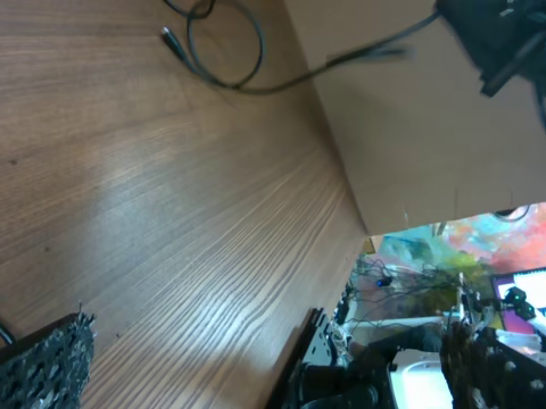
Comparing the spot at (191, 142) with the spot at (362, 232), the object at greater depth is the spot at (362, 232).
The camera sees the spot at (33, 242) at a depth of 297 mm.
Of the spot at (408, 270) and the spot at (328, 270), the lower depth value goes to the spot at (328, 270).
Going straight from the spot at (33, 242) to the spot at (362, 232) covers 777 mm.
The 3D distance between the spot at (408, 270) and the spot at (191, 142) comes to 2383 mm.
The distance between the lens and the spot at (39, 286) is 294 mm.
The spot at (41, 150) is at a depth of 317 mm.
